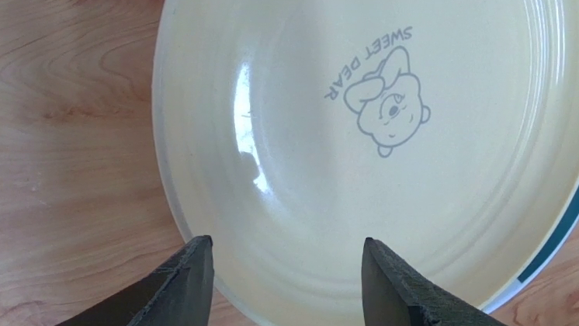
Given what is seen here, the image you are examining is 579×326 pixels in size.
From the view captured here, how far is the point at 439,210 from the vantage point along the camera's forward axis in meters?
0.230

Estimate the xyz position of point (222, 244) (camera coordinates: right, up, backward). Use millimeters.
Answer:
(-24, -29, -181)

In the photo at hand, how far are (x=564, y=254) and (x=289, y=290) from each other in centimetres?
17.8

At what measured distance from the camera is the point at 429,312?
87mm

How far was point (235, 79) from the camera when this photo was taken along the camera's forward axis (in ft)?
0.613

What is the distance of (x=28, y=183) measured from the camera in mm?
178

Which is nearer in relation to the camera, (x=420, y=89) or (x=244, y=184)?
(x=244, y=184)

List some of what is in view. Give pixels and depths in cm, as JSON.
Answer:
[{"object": "tan plate", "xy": [386, 103], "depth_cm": 21.3}]

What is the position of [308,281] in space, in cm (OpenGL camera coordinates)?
(0.8, -4.8, -20.3)

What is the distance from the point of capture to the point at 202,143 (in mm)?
181

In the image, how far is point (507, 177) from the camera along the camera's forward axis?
23.8cm

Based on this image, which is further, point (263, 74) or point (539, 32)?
point (539, 32)

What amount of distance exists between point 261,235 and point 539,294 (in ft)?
0.588

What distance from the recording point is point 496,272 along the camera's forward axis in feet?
0.773

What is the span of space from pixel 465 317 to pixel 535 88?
17.7 cm

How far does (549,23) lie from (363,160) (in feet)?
0.334

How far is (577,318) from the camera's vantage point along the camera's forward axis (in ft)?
0.970

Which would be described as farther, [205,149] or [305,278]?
[305,278]
